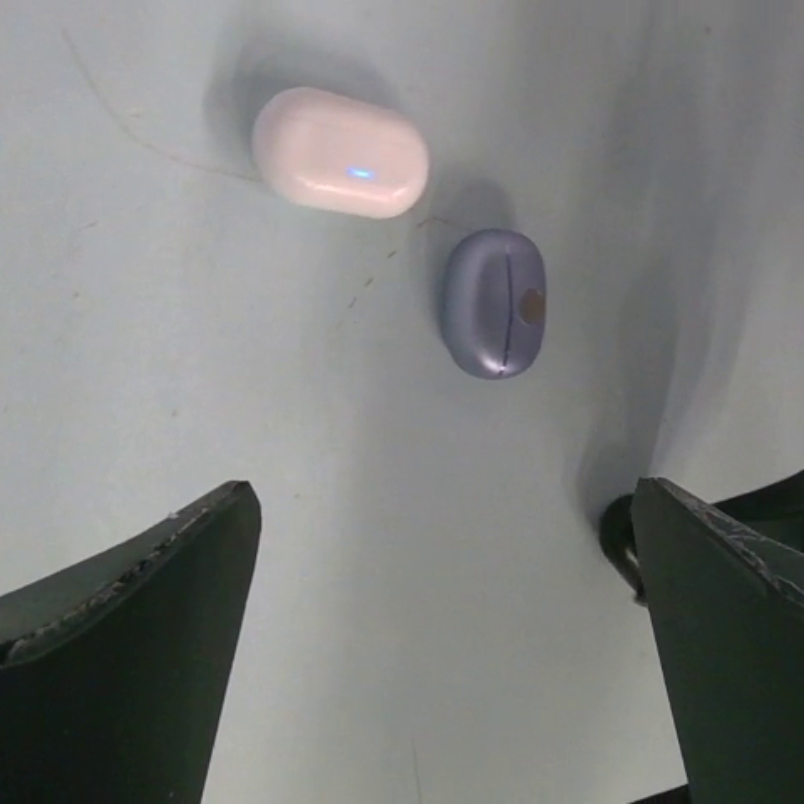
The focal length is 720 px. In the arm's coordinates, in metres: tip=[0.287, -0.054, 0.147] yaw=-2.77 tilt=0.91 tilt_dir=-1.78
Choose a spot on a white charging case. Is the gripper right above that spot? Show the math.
White charging case: pixel (340, 149)
Going straight down, the gripper lands at: (228, 409)
Error right in the picture ≈ 0.035 m
Error up in the picture ≈ 0.090 m
Picture right, in the arm's axes = (cos(yaw), sin(yaw)) = (cos(-2.77), sin(-2.77)) = (-0.932, -0.363)
Picture up, in the arm's axes = (-sin(yaw), cos(yaw)) = (0.363, -0.932)
Move = error right × picture right + error up × picture up = 0.035 × (-0.932, -0.363) + 0.090 × (0.363, -0.932) = (0.000, -0.097) m
Goal = tip + move = (0.287, -0.054) + (0.000, -0.097) = (0.287, -0.151) m
Distance to move = √(0.000² + (-0.097)²) = 0.097 m
Lined up (within 0.02 m)? 0.097 ≥ 0.02, so no
